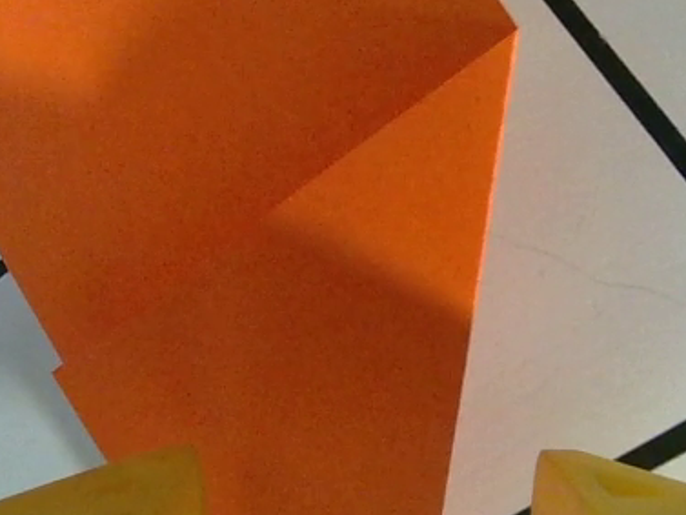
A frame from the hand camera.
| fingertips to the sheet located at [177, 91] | 6.0 centimetres |
